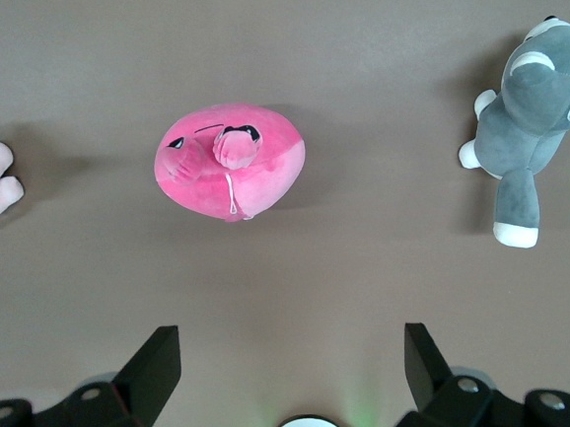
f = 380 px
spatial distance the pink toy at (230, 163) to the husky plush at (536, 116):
338 mm
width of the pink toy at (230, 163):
161 mm
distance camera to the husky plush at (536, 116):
421 mm
